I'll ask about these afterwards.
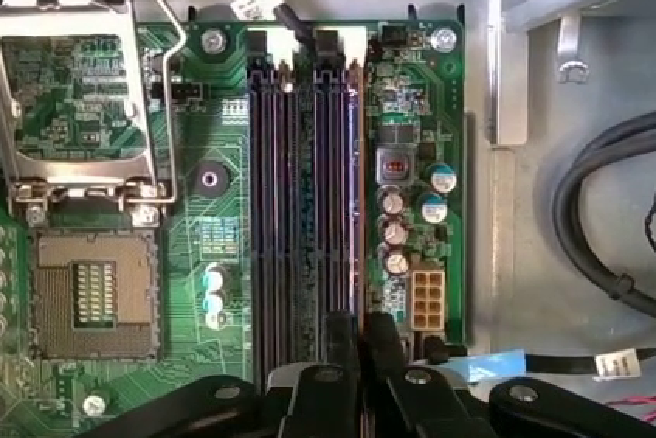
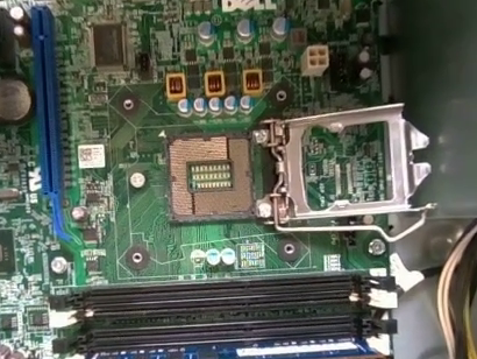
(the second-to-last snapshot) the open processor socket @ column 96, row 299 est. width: 4.0 cm.
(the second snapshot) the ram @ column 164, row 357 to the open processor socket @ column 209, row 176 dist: 8.9 cm.
